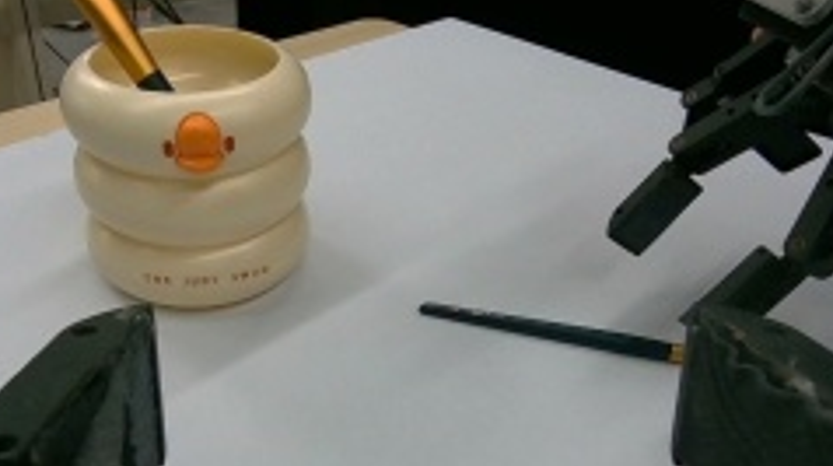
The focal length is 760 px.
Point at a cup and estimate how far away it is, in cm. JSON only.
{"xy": [194, 155], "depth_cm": 28.3}
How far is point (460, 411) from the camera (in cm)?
29.6
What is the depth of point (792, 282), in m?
0.267
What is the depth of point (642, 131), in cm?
52.3
